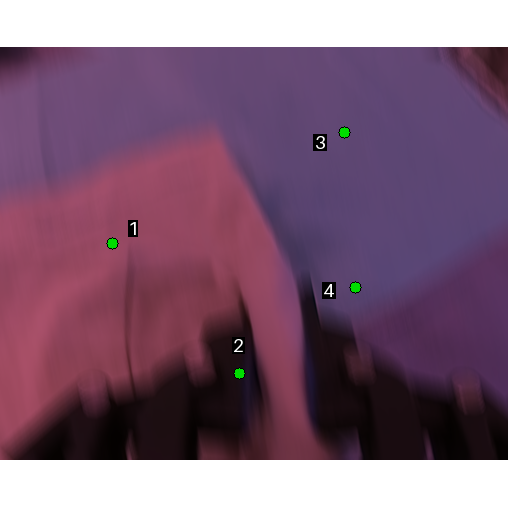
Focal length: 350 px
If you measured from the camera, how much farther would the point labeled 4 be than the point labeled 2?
Depth difference is 0.073 metres.
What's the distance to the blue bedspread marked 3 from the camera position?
Approximately 0.207 metres.
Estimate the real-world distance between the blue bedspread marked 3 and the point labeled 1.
0.152 metres or so.
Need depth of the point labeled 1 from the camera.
Roughly 0.138 metres from the viewpoint.
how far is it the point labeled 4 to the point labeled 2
Around 0.089 metres, point to point.
